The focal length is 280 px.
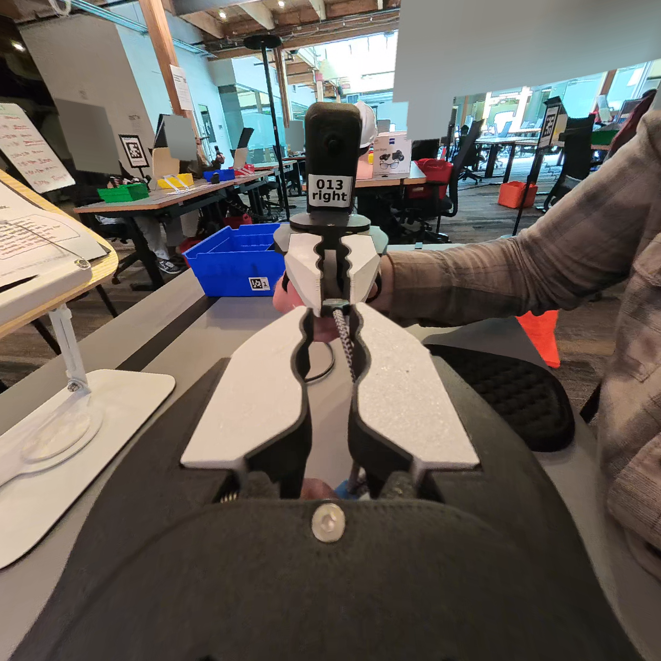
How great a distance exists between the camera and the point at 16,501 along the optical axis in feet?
0.877

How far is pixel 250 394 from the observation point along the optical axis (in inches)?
3.12

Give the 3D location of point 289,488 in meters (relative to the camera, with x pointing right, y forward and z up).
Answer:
(-0.039, 0.258, -0.147)

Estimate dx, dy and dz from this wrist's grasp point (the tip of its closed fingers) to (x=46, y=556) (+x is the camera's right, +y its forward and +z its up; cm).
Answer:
(-23.7, 8.8, -19.9)

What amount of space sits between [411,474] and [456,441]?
1.5 centimetres

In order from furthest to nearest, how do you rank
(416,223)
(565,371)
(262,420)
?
(416,223)
(565,371)
(262,420)

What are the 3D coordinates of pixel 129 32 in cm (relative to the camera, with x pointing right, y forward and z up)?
(-349.1, 482.0, 518.4)

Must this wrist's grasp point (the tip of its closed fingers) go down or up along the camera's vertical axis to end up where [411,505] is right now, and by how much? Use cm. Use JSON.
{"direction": "down", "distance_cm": 4.3}

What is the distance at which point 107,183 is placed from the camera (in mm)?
2344

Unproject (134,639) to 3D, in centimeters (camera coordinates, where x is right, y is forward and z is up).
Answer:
(-2.6, 3.7, -4.2)

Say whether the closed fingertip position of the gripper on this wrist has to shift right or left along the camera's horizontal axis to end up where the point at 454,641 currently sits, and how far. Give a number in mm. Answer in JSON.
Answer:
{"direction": "right", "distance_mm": 16}

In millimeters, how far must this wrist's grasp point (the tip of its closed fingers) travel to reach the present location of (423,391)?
73

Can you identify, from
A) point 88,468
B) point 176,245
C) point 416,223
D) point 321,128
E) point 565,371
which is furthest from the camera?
point 416,223

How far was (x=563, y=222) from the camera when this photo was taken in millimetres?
315

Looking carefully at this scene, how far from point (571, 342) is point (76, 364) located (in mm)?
2011

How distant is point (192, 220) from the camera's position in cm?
329.3

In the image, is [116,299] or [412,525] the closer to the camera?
[412,525]

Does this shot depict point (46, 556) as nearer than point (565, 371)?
Yes

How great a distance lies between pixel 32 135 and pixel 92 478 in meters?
1.736

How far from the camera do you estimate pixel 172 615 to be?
3.9 centimetres

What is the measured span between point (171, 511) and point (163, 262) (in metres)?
3.336

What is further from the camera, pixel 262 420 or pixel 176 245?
pixel 176 245

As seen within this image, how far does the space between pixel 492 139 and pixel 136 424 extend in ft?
21.248

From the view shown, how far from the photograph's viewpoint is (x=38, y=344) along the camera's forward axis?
6.287ft

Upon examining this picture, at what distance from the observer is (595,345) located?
1.478m

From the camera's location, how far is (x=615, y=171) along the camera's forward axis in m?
0.273

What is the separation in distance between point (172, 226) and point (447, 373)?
3.221 metres
